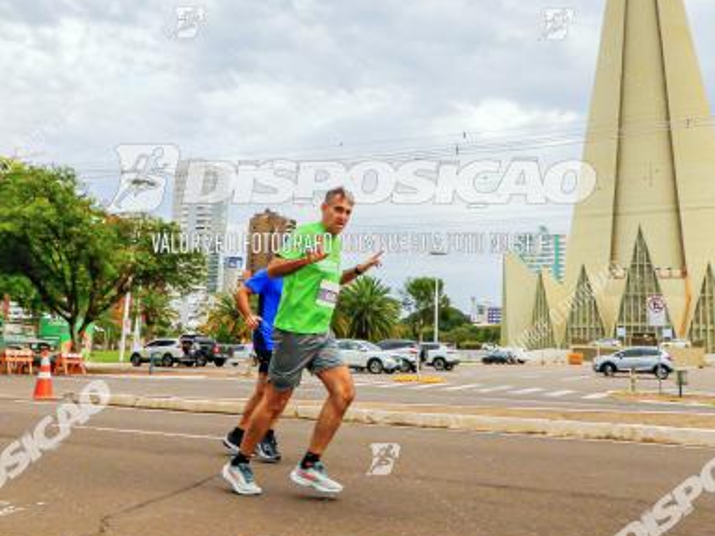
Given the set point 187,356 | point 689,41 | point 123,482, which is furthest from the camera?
point 689,41

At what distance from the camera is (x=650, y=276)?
7878 centimetres

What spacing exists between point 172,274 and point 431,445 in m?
29.7

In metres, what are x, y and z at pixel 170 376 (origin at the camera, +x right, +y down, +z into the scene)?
(-6.90, 3.94, 28.02)

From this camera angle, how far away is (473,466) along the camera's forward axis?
7.09 metres

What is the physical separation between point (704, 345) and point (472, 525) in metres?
81.5

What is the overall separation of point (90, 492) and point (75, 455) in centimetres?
174

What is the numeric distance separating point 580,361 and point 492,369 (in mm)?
26765

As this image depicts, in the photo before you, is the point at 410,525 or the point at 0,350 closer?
the point at 410,525

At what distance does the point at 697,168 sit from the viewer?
77.3m

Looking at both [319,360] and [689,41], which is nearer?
[319,360]

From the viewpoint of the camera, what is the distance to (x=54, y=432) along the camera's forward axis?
824 centimetres

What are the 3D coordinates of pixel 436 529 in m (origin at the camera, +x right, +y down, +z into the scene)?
(0.47, 1.54, 4.55)

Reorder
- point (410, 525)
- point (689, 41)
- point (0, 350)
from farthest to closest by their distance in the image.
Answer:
point (689, 41)
point (0, 350)
point (410, 525)

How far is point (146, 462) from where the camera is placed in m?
6.68

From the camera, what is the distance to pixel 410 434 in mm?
9636

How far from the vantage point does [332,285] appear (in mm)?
5195

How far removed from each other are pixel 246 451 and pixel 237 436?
1.05 m

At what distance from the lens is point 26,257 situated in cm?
3082

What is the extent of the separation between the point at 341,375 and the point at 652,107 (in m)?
81.7

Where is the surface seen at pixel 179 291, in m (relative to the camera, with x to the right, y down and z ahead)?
(-8.99, 1.08, 38.09)

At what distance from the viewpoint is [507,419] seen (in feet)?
36.6

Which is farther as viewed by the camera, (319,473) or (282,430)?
(282,430)
